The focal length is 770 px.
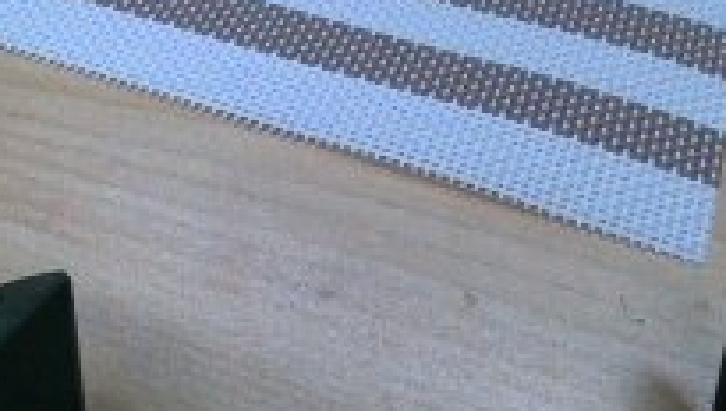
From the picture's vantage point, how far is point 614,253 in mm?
117

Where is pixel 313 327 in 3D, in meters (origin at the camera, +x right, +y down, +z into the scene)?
(-0.007, 0.017, 0.108)

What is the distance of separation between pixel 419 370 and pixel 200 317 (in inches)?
1.26

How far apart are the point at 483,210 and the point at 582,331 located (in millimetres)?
23

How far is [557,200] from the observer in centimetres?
12.1

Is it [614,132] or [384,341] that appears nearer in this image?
[384,341]

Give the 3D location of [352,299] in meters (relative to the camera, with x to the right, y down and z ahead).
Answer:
(-0.002, 0.014, 0.111)

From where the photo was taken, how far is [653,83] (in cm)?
13.4

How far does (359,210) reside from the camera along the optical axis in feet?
0.390

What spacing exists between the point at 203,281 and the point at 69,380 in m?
0.032

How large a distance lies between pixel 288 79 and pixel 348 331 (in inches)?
1.84

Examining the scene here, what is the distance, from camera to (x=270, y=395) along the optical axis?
4.04 inches

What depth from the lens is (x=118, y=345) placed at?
0.106m

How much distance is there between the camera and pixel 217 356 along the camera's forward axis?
0.105 meters

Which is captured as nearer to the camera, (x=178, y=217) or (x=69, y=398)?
(x=69, y=398)

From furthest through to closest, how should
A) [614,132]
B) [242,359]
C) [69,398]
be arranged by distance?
[614,132]
[242,359]
[69,398]

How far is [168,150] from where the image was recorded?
0.124 metres

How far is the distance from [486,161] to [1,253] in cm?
7.6

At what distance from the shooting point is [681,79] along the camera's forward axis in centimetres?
13.5

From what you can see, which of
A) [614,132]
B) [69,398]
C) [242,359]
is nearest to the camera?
[69,398]

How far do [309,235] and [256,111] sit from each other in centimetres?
2.5

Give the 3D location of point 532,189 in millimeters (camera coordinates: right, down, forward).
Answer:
(26, -2, 122)
